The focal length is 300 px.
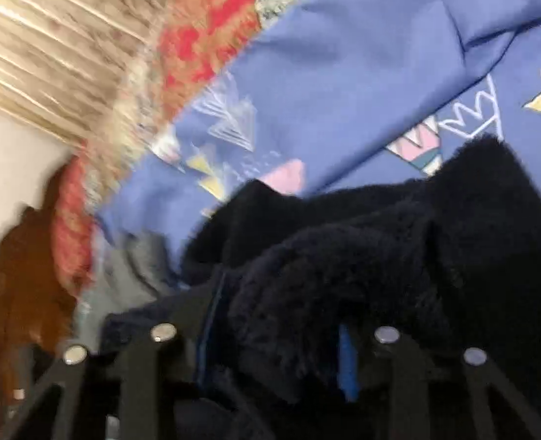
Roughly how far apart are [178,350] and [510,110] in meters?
0.255

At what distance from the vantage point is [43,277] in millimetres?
942

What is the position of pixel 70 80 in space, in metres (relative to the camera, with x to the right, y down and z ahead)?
(-0.839, -0.568, 0.959)

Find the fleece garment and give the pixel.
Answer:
(442, 268)

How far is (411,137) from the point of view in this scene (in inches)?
9.53

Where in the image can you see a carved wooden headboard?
(15, 303)

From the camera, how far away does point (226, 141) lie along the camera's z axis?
15.21 inches

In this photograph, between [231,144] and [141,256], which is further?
[141,256]

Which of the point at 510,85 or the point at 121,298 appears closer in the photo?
the point at 510,85

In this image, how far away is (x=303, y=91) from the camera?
0.299 metres

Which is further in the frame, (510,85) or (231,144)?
(231,144)

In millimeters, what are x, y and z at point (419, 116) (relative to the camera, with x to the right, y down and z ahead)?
(130, -89, 229)

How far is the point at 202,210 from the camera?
1.497 feet

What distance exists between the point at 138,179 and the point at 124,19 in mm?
730

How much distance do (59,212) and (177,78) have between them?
0.733 metres

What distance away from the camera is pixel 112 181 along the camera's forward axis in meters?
0.610

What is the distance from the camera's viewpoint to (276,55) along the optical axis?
0.294m

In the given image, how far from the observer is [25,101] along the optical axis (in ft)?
3.171

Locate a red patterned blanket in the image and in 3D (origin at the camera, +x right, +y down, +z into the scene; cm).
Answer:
(211, 23), at (-8.9, -29.0, 37.4)
